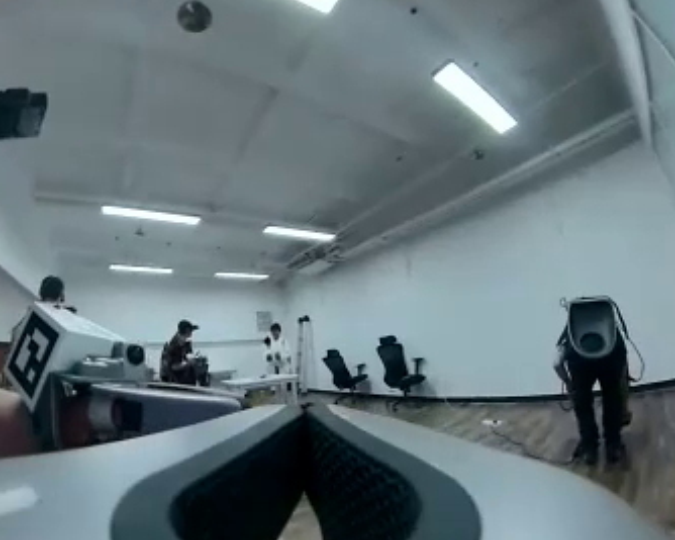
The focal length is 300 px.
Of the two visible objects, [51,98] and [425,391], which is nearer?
[51,98]

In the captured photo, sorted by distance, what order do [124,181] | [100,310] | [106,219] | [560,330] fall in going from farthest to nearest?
[100,310] > [106,219] > [124,181] > [560,330]

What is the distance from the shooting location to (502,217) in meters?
3.955

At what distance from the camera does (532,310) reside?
3563 mm

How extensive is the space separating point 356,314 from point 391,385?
1.618 metres

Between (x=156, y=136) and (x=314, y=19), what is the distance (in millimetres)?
2282

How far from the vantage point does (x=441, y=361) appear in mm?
4471

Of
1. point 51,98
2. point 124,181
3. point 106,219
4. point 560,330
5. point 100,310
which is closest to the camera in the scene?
point 51,98

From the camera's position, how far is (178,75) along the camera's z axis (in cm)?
254.3

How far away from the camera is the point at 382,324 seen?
17.705 ft

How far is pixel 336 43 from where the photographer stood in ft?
8.491

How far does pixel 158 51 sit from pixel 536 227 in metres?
4.649

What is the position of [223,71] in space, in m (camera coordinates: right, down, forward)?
(-1.115, -1.998, 2.637)

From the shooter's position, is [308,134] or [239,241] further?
[239,241]

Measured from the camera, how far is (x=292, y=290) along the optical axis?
281.49 inches

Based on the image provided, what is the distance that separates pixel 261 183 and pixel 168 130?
1614 mm

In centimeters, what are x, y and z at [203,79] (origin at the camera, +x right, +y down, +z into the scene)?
(-134.6, -195.6, 266.9)

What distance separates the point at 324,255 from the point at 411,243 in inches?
66.76

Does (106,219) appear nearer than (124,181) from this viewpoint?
No

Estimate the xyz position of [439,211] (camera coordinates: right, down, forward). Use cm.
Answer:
(142.2, -80.6, 417.2)

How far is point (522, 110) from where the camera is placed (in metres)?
3.582

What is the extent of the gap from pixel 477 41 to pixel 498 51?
30.2cm

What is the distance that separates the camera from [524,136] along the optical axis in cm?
345.7
